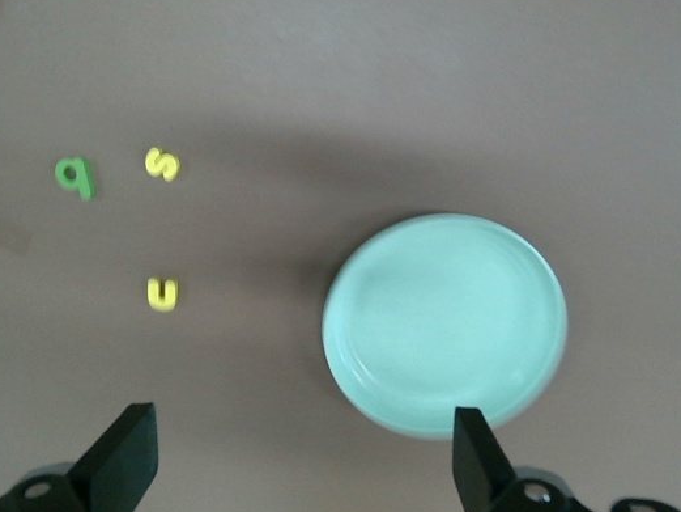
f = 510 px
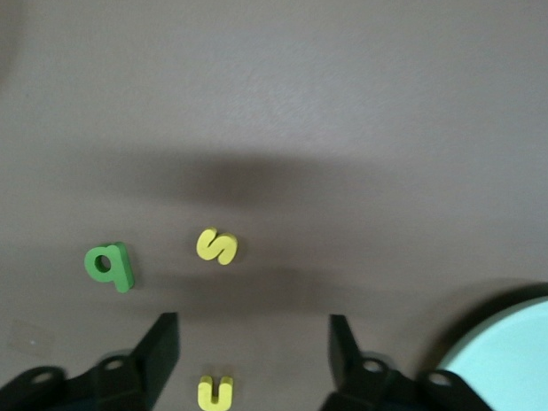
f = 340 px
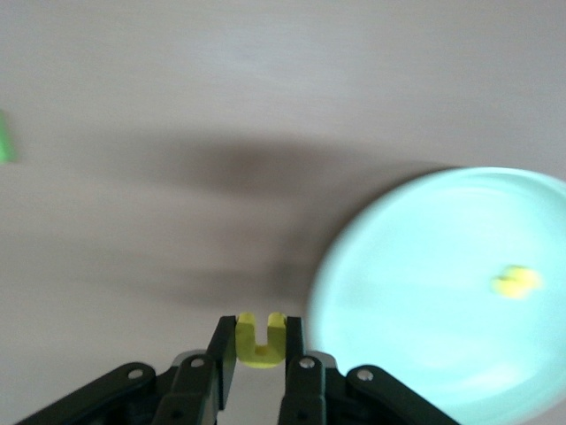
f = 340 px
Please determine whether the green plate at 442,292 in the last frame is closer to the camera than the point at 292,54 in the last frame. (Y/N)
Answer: N
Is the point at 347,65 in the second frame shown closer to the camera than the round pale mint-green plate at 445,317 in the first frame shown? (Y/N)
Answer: Y
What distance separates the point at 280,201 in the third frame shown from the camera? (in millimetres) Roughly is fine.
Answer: 222 millimetres
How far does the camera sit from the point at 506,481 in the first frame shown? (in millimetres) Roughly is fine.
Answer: 114 millimetres
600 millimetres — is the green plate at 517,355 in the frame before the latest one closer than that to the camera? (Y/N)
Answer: Y
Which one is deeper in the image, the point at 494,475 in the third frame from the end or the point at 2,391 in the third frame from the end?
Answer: the point at 2,391 in the third frame from the end
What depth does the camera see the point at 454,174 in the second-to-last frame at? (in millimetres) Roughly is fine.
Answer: 217 millimetres
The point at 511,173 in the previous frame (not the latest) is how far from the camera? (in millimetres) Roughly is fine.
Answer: 217 millimetres
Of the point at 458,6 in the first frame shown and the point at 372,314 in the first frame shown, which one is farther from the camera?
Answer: the point at 372,314 in the first frame shown
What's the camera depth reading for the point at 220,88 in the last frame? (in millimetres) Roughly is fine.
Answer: 201 millimetres
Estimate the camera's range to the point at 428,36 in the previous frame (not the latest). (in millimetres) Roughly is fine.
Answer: 201 millimetres
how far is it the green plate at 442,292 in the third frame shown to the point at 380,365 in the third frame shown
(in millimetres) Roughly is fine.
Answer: 70 millimetres
